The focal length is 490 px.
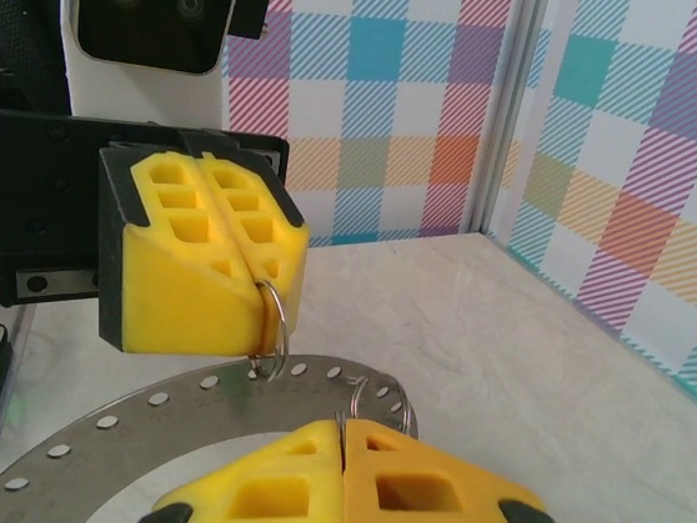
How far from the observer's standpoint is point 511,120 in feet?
2.779

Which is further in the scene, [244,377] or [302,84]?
[302,84]

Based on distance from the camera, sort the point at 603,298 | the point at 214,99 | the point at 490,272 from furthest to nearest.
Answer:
the point at 490,272, the point at 603,298, the point at 214,99

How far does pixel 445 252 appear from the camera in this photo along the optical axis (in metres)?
0.822

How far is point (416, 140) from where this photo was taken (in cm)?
83.3

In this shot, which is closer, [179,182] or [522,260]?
[179,182]

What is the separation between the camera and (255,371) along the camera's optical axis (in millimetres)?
122

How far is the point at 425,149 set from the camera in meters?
0.848

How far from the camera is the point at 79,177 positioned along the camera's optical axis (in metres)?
0.148

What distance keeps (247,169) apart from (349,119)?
64.9 cm

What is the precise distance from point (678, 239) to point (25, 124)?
0.680 m

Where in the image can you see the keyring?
[284, 327]

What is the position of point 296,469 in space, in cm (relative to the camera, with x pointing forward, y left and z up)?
(7.2, 0.8, -3.1)

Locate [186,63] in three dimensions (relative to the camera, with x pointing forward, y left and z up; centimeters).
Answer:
(15.0, 5.0, 6.1)

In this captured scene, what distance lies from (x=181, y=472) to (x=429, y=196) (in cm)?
64.2

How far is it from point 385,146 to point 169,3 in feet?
2.297

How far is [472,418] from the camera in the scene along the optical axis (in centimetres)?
50.6

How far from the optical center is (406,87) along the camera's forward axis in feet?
2.557
